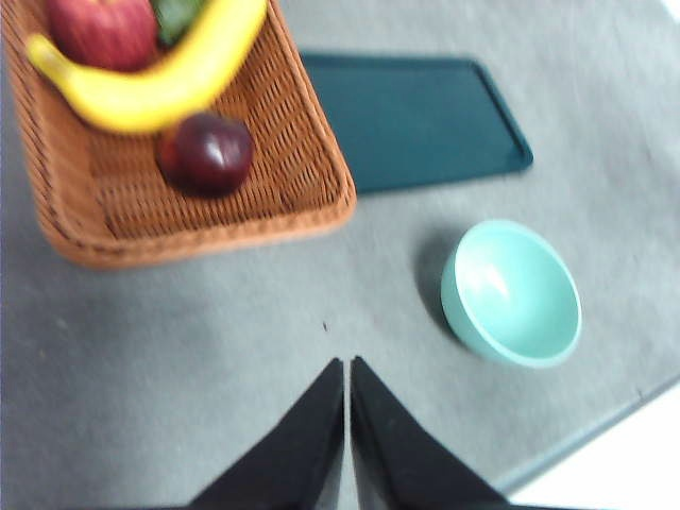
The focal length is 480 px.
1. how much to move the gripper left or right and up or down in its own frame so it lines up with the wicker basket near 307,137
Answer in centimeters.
It's 3.2 centimeters left and 2.7 centimeters up in the gripper's frame.
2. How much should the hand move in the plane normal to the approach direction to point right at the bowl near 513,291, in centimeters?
In gripper coordinates, pointing the fingers straight at the bowl near 513,291 calls for a shift of 15.4 centimeters right and 11.9 centimeters down.
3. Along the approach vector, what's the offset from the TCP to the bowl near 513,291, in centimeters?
I'd say 30.7 centimeters.
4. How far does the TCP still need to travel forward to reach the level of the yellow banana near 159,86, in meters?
Something like 0.251 meters.
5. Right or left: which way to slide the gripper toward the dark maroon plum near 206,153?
Left!
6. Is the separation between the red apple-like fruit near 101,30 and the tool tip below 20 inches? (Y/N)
Y
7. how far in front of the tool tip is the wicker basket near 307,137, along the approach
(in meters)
Around 0.271 meters forward.
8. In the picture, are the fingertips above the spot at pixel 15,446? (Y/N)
Y.
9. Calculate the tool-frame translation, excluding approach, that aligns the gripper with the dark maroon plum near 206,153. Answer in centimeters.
Shift 9.1 centimeters left and 2.4 centimeters up.
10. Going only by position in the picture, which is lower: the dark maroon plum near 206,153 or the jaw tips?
In the picture, the jaw tips appear lower than the dark maroon plum near 206,153.
